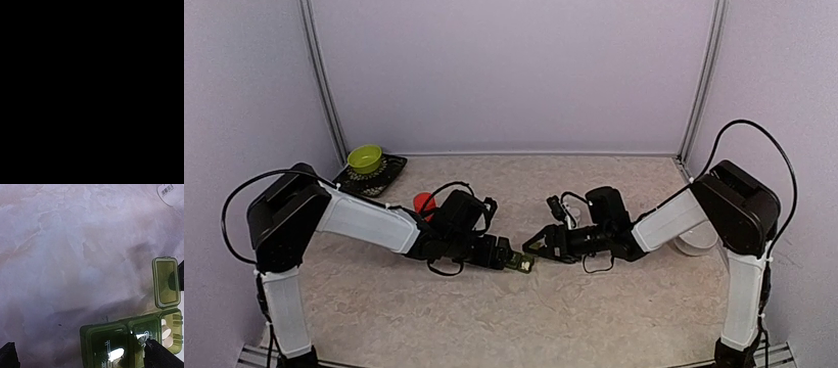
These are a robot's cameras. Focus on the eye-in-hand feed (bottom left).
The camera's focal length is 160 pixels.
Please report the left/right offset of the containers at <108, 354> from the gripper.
17 mm right
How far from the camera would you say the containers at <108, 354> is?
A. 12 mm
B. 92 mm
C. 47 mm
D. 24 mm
B
